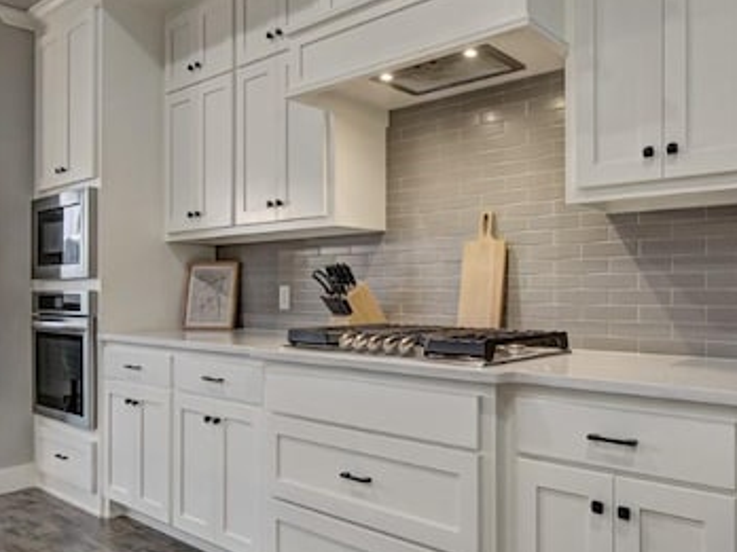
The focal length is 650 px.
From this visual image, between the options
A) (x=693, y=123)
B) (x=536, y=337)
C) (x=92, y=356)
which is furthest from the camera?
(x=92, y=356)

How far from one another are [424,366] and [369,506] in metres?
0.53

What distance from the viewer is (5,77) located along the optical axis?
416 cm

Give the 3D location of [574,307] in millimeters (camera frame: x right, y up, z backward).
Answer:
(760, -116, -2305)

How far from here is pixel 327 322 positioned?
333 cm

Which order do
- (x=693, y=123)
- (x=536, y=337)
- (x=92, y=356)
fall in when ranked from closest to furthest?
(x=693, y=123) < (x=536, y=337) < (x=92, y=356)

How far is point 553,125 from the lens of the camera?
2.39 m

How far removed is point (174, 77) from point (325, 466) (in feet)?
8.19

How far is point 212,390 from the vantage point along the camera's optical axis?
284 centimetres

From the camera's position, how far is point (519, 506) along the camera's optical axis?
1.74m

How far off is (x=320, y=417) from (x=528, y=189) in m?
1.14

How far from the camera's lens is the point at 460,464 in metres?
1.82

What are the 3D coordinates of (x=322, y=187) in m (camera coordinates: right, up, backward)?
(-0.18, 0.39, -2.94)

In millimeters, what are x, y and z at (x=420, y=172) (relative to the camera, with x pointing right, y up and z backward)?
(242, 457, -2897)

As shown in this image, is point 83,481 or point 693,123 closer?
point 693,123

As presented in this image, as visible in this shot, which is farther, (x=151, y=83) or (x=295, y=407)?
(x=151, y=83)

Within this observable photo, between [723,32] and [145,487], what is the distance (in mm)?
3036

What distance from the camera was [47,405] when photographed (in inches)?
158

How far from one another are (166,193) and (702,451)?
3.19m

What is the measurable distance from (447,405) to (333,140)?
1.45 m

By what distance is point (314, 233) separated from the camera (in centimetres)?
331

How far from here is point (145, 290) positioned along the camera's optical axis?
3751 millimetres

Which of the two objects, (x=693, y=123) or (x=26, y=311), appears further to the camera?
(x=26, y=311)
